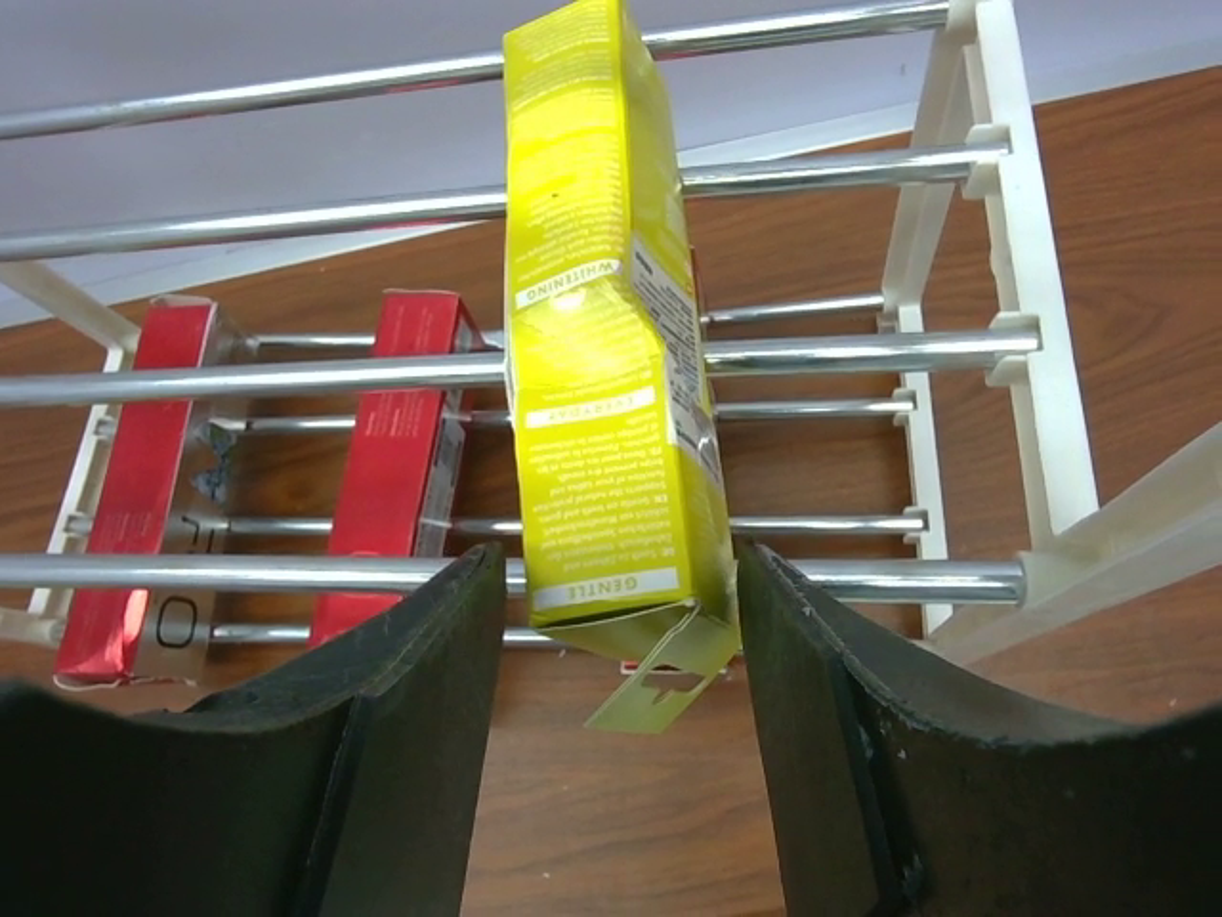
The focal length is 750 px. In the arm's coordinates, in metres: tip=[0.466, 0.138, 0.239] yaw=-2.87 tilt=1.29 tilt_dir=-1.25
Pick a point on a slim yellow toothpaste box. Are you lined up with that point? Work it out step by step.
Slim yellow toothpaste box: at (625, 524)
Spot straight below the gripper: (619, 560)
Offset right in the image ≈ 0.005 m
Offset up in the image ≈ 0.002 m
Image right, in the arm's axes = (cos(yaw), sin(yaw)) = (cos(-2.87), sin(-2.87)) = (-0.963, -0.268)
Image up, in the arm's axes = (-sin(yaw), cos(yaw)) = (0.268, -0.963)
Move = offset right × image right + offset up × image up = 0.005 × (-0.963, -0.268) + 0.002 × (0.268, -0.963) = (-0.004, -0.003) m
New position = tip + move = (0.466, 0.138) + (-0.004, -0.003) = (0.462, 0.135) m
Length of the move = √((-0.004)² + (-0.003)²) = 0.005 m
Lined up (within 0.02 m)? 0.005 < 0.02, so yes
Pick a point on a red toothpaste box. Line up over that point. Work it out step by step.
Red toothpaste box: at (405, 453)
Spot straight below the gripper: (619, 560)
Offset right in the image ≈ -0.125 m
Offset up in the image ≈ 0.096 m
Image right, in the arm's axes = (cos(yaw), sin(yaw)) = (cos(-2.87), sin(-2.87)) = (-0.963, -0.268)
Image up, in the arm's axes = (-sin(yaw), cos(yaw)) = (0.268, -0.963)
Move = offset right × image right + offset up × image up = -0.125 × (-0.963, -0.268) + 0.096 × (0.268, -0.963) = (0.146, -0.059) m
New position = tip + move = (0.466, 0.138) + (0.146, -0.059) = (0.612, 0.079) m
Length of the move = √(0.146² + (-0.059)²) = 0.157 m
Lined up to begin with (within 0.02 m)? 0.157 ≥ 0.02, so no
